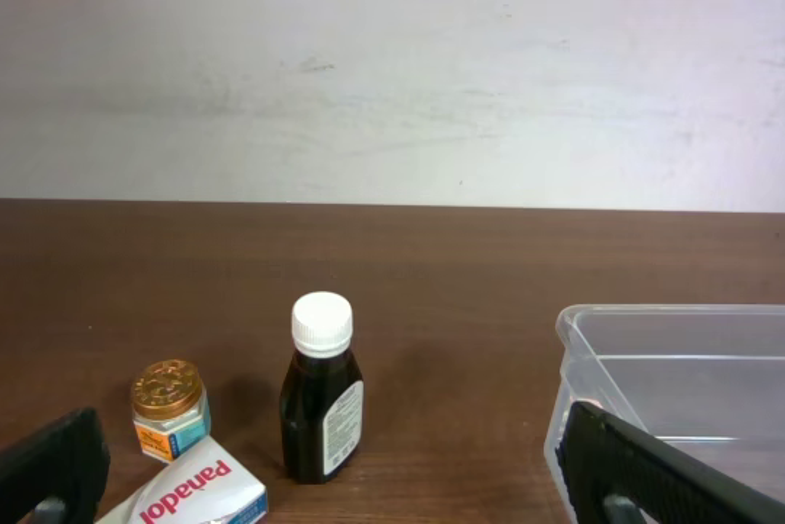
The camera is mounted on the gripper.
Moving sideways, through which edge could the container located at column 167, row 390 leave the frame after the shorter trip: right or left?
left
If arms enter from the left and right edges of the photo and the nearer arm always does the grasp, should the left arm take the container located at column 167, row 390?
yes
